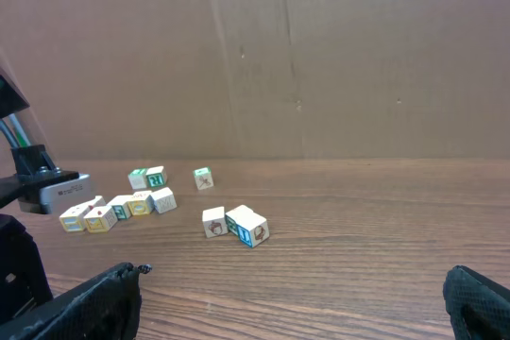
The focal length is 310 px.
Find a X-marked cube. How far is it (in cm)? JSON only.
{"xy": [142, 199], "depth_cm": 50.3}
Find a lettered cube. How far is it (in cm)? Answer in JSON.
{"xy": [212, 216], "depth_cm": 43.1}
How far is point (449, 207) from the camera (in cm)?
43.8
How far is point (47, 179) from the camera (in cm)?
24.3
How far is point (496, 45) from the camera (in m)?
0.49
